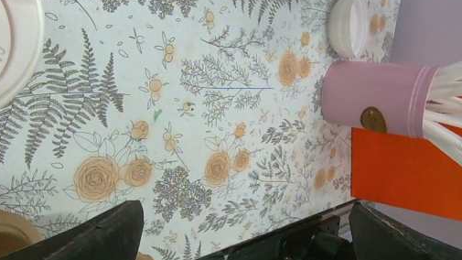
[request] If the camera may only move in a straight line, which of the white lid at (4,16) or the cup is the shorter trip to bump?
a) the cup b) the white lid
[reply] b) the white lid
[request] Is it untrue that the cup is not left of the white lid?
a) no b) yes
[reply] a) no
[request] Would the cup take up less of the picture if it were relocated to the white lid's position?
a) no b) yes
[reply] a) no
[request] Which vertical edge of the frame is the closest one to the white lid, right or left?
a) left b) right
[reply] a) left
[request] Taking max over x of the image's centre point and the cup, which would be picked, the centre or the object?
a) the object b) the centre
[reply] a) the object
